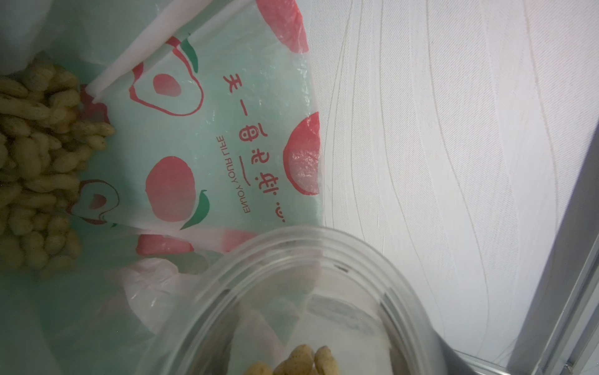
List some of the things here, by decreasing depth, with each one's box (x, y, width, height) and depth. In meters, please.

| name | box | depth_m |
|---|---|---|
| peanut | [49, 89, 31, 18] | 0.159 |
| peanut | [47, 65, 32, 27] | 0.154 |

